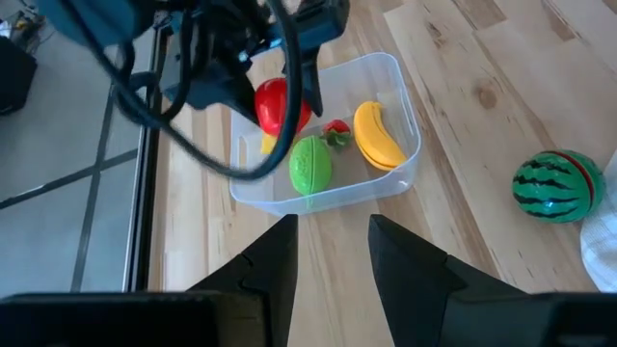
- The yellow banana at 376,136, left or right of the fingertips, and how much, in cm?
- From here, 6.0 cm right.
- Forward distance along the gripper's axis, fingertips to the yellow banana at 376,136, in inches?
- Close to 9.3 in.
